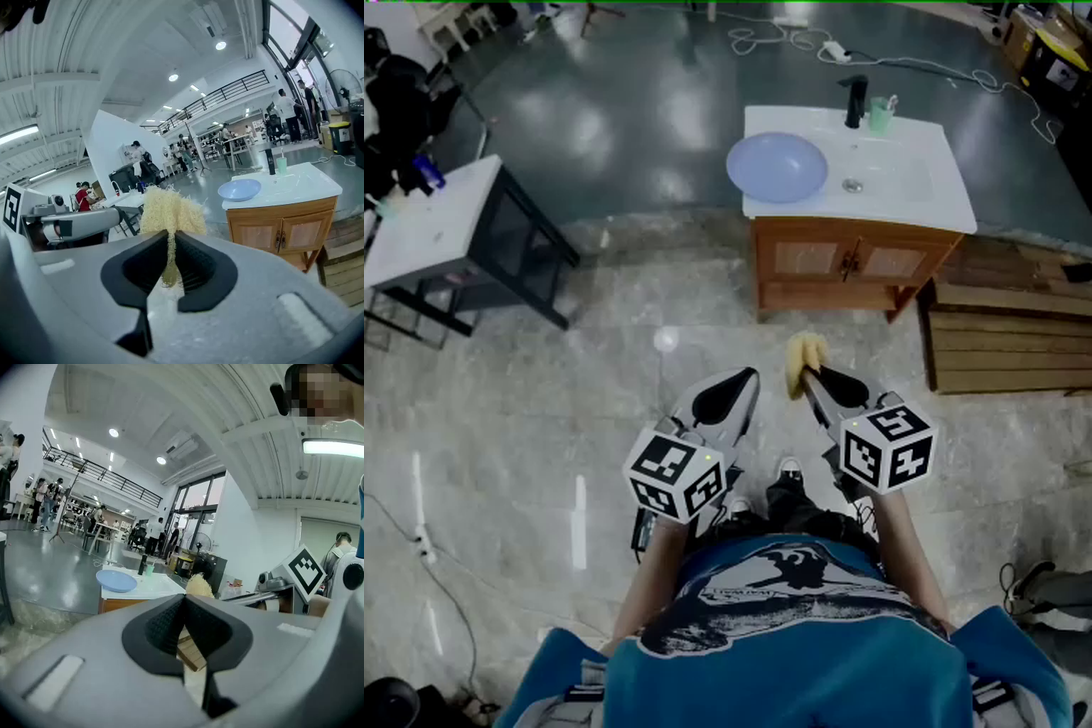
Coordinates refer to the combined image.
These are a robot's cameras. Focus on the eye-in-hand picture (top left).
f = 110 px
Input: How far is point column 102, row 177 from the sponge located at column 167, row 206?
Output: 292 centimetres
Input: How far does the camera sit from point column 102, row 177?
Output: 228 centimetres
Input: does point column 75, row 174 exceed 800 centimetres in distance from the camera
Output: nope
